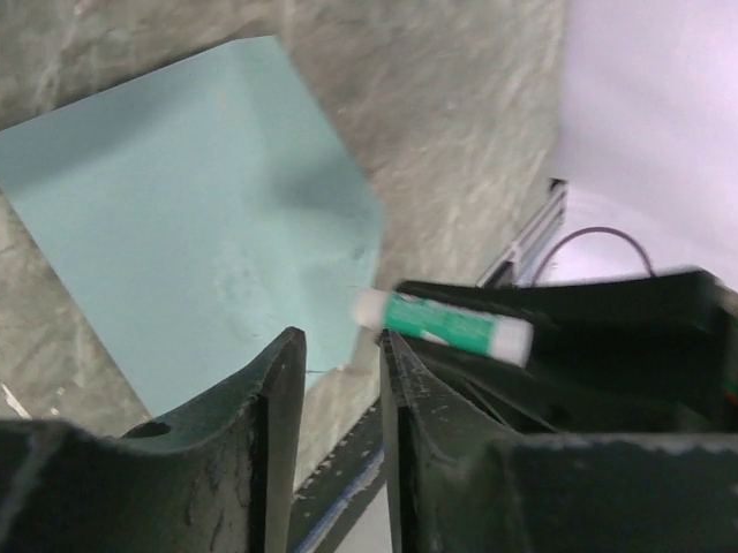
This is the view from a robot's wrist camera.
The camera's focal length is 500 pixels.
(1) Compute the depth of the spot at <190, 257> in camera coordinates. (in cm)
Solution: Its depth is about 23.5 centimetres.
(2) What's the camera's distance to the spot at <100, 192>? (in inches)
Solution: It's about 7.5 inches away.
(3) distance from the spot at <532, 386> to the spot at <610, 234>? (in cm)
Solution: Roughly 61.4 centimetres.
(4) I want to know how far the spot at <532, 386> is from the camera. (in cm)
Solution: Depth: 18.8 centimetres.
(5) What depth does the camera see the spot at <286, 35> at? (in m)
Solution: Estimated at 0.244 metres.
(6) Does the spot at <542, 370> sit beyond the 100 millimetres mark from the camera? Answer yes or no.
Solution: yes
